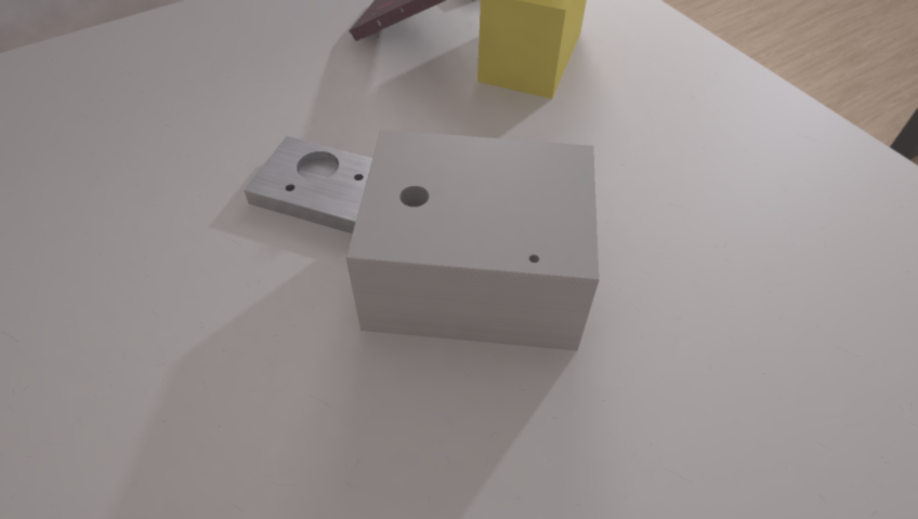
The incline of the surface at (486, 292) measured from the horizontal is 90°.
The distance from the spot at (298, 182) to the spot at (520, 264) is 8 inches.
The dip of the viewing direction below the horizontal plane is 52°.
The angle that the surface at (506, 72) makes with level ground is 90°.
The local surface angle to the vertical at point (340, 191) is 90°.
